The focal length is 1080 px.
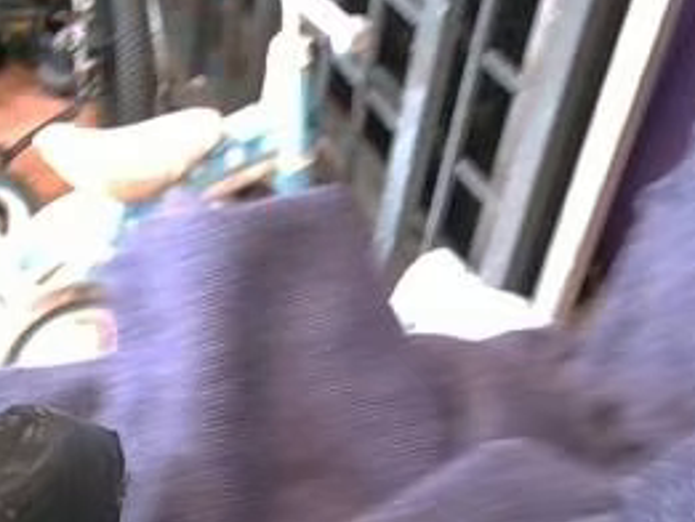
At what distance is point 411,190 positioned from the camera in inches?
47.95

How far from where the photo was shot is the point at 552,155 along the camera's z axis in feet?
3.613

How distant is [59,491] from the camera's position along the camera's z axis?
8.0 centimetres

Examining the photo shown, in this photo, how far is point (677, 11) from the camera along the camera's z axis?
1.079m

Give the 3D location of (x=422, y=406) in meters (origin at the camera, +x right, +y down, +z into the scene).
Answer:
(0.010, 0.020, 0.150)

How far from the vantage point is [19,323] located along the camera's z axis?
1.069 meters

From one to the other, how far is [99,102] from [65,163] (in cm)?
26.7

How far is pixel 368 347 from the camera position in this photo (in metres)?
0.153

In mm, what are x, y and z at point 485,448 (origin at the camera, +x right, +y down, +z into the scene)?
(16, 22, 123)

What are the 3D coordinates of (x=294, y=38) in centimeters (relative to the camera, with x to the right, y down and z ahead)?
(-5.7, -23.9, 121.6)

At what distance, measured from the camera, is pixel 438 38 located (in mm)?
1144

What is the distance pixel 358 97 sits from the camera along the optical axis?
1.316m

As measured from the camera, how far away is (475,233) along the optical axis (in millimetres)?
1168
